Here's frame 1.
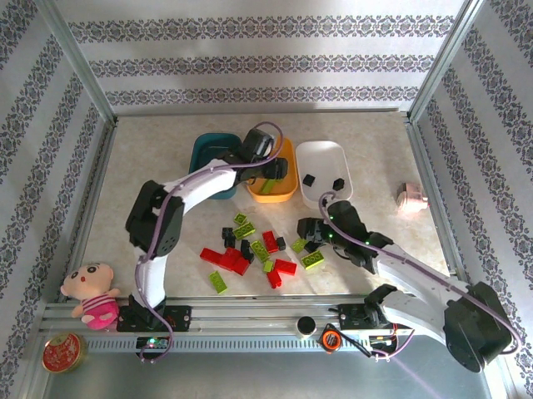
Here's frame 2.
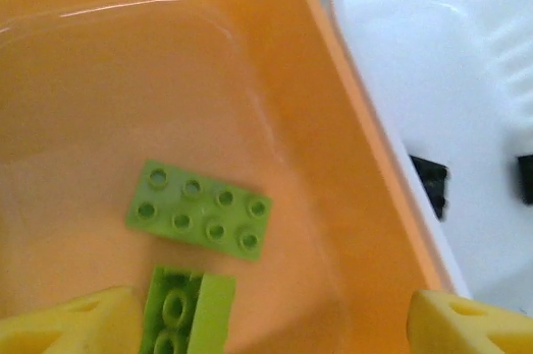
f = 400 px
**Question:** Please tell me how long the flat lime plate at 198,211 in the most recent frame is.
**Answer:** 6 cm.

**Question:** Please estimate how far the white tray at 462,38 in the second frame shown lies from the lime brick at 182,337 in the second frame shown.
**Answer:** 25 cm.

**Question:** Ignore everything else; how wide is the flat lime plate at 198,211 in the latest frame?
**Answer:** 3 cm.

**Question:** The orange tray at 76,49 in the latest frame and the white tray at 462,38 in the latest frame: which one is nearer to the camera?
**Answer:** The orange tray.

